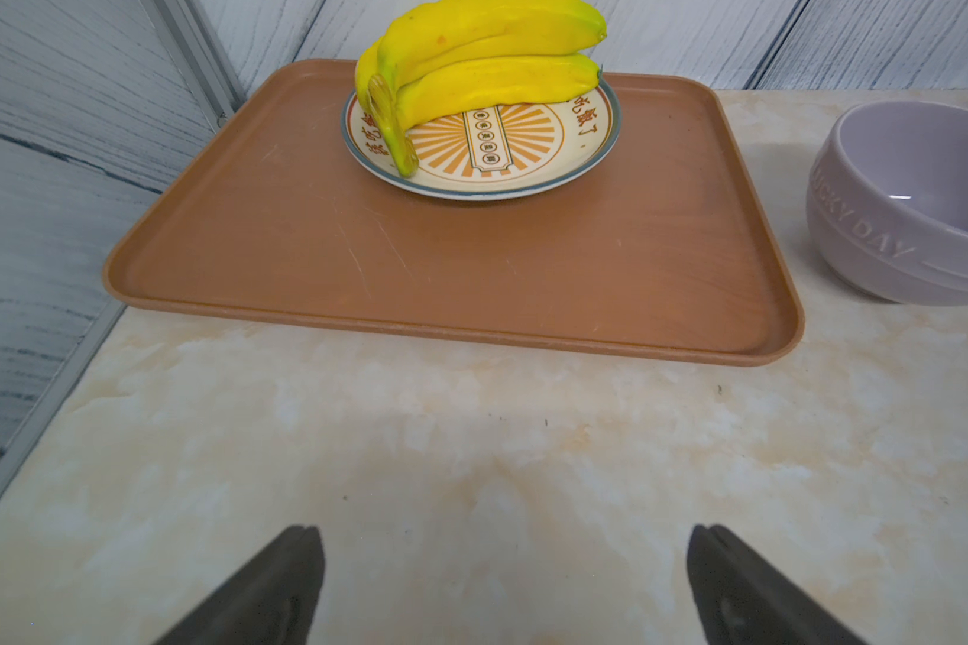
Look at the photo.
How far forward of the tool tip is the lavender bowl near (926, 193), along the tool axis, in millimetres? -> 165 millimetres
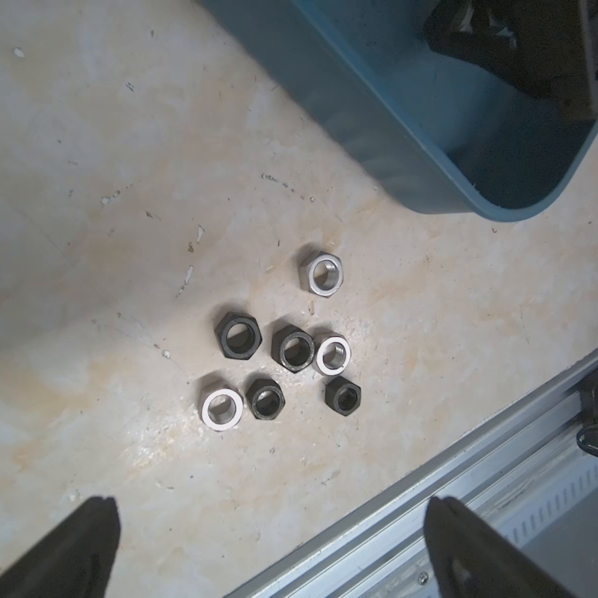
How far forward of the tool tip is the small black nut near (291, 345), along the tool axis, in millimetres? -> 113 millimetres
